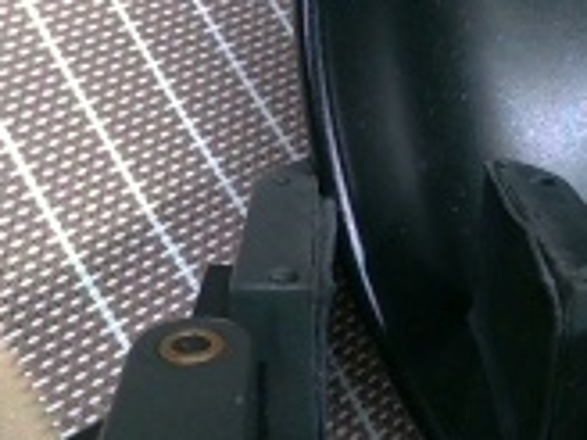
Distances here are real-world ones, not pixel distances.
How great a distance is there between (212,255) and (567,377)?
61 mm

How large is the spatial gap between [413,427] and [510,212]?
40 mm

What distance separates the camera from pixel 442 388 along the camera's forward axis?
9.8cm

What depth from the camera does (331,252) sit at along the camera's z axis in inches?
3.51

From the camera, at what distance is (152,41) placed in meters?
0.128

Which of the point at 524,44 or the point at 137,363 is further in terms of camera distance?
the point at 524,44

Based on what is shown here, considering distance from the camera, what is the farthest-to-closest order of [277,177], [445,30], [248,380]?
1. [445,30]
2. [277,177]
3. [248,380]

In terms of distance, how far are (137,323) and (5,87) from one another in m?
0.041

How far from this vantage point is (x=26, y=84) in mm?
120

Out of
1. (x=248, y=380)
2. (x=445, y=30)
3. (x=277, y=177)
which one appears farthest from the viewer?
(x=445, y=30)

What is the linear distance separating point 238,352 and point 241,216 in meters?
0.055

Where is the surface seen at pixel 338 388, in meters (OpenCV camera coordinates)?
(0.007, 0.025, 0.115)

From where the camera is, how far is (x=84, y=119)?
12.0 cm

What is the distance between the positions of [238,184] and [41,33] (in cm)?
3.9

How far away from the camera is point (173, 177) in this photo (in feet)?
0.400

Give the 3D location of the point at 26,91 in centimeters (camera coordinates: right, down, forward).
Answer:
(-4.0, -2.0, 11.9)

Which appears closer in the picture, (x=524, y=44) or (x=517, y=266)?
(x=517, y=266)

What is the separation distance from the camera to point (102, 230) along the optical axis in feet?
0.382

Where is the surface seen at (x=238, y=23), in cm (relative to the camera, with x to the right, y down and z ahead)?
(-0.9, -3.4, 13.4)

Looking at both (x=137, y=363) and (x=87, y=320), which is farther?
(x=87, y=320)

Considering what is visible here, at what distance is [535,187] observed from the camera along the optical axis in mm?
94

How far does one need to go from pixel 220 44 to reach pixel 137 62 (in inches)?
0.57

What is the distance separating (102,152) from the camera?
0.120 metres
